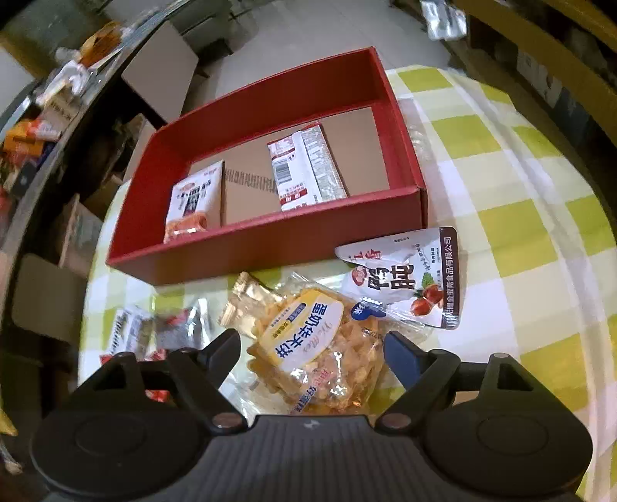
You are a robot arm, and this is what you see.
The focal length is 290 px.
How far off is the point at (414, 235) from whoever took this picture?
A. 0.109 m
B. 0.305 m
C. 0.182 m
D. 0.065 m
C
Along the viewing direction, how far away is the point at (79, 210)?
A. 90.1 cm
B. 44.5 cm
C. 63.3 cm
B
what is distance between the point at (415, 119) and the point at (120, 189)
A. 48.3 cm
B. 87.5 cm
A
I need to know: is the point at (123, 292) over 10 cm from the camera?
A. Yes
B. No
A
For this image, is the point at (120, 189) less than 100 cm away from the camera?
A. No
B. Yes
B
